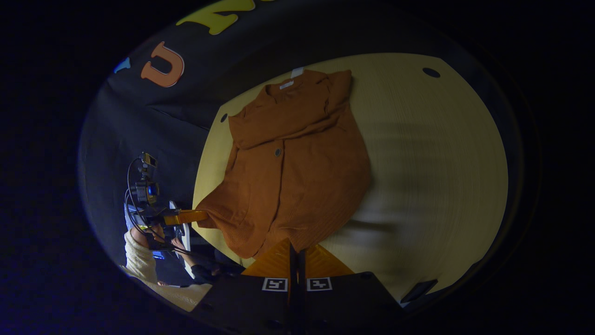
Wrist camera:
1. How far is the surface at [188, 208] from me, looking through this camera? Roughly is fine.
approx. 102 cm
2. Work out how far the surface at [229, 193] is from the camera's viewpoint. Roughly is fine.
approx. 42 cm
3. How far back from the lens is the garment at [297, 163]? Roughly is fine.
approx. 32 cm
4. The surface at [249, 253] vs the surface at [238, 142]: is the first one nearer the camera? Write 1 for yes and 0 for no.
1
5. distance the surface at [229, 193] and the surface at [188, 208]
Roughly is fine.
approx. 101 cm
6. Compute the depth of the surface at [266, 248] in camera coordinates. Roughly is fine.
approx. 30 cm
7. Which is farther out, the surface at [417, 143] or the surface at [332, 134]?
the surface at [332, 134]
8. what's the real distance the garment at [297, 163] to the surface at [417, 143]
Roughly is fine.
approx. 25 cm
